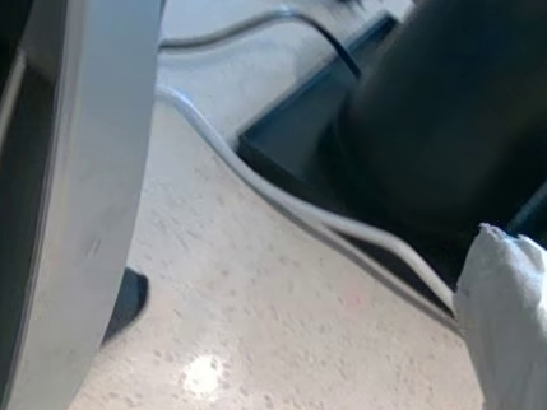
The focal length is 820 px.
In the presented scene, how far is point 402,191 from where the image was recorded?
0.524 metres

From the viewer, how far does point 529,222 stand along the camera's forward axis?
50.3cm

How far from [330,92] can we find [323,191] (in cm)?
10.7

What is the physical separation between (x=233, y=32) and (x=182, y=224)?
209 millimetres

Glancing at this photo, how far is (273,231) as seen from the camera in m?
0.515

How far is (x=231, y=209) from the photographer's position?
1.687 feet

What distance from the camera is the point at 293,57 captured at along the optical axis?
2.136ft

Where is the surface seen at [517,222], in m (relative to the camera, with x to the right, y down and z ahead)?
(0.140, 0.011, 0.518)

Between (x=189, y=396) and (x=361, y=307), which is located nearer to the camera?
(x=189, y=396)

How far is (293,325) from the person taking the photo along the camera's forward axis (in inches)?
18.35

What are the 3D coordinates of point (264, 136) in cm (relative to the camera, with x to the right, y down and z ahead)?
(-0.9, -4.4, 54.7)

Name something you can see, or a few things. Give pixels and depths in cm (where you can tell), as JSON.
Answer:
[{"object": "black kettle", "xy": [503, 46], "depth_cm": 45.6}, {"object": "curved silver handle band", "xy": [93, 162]}]

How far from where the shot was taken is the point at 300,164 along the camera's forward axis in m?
0.539

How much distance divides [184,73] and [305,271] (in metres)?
0.185

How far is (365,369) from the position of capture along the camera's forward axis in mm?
464

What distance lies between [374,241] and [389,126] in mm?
70
